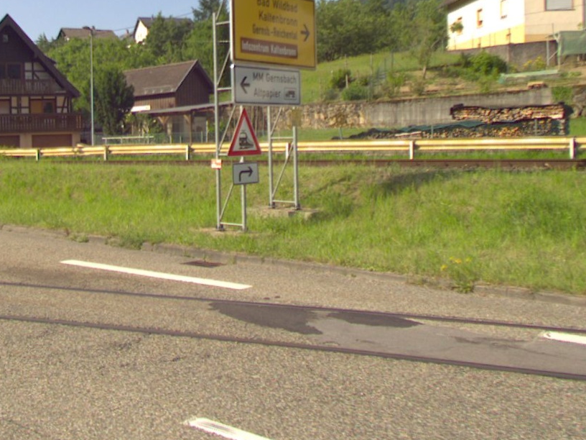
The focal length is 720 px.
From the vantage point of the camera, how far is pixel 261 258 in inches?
379

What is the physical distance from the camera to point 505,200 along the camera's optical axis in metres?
11.1

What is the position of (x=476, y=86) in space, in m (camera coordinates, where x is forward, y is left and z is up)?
(44.07, -10.37, 7.61)

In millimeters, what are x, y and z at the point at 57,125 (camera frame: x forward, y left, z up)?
(45745, 15600, 6009)

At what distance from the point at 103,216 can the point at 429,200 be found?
5.55 metres

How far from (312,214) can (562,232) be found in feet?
11.7

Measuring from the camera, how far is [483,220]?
10445 millimetres

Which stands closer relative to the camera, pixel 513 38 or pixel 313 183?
pixel 313 183

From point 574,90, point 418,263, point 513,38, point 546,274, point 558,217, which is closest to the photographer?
point 546,274

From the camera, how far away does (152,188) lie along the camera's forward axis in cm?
1458

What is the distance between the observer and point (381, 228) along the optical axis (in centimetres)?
1078

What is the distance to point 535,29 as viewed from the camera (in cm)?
5386

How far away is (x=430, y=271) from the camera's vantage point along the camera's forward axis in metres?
8.60

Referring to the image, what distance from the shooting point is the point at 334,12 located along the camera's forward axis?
64.3 meters

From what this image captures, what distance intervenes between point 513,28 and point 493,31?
3.28 meters

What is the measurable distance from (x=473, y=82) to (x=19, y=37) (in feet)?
97.0

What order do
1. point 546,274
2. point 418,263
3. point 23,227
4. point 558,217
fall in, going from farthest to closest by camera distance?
point 23,227, point 558,217, point 418,263, point 546,274

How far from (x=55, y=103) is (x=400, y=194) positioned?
4223 cm

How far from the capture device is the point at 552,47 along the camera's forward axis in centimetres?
4590

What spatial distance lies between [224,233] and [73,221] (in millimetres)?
3066

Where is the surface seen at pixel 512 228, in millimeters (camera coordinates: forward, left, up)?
(10092, -2744, -79)

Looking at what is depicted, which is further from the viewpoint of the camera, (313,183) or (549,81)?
(549,81)

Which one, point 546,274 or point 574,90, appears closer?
point 546,274
